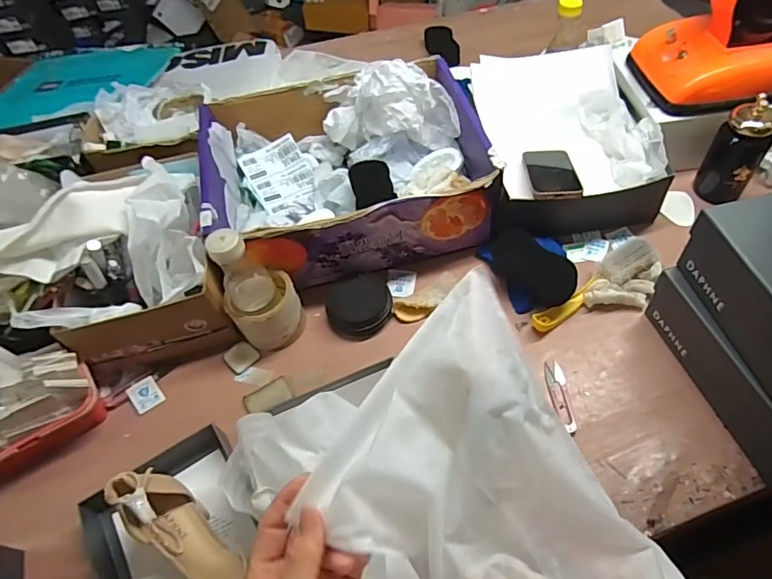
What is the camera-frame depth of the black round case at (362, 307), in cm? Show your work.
Edges: (324, 307), (392, 307)
True span parallel to the image plane ≈ 9.8 cm
Span in the image = 392 - 324 = 68 px
Focal length ≈ 500 px
Distance from the camera = focal length · true span / span in the image = 500 · 9.8 / 68 = 72.1 cm
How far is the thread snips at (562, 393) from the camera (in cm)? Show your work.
Edges: (553, 359), (571, 436)
True span parallel to the image plane ≈ 10.3 cm
Span in the image = √((571 - 553)² + (436 - 359)²) = 79 px
Distance from the camera = focal length · true span / span in the image = 500 · 10.3 / 79 = 65.2 cm
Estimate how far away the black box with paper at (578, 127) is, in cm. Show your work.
Edges: (485, 134), (662, 135)
True span parallel to the image plane ≈ 29.9 cm
Span in the image = √((662 - 485)² + (135 - 134)²) = 177 px
Distance from the camera = focal length · true span / span in the image = 500 · 29.9 / 177 = 84.5 cm
